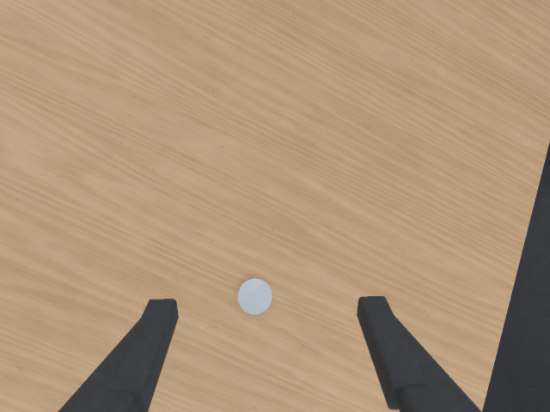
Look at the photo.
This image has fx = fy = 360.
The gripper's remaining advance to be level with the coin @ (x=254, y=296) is four inches.
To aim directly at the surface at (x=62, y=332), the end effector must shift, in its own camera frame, down.
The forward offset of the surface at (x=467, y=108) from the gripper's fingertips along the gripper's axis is eight inches.
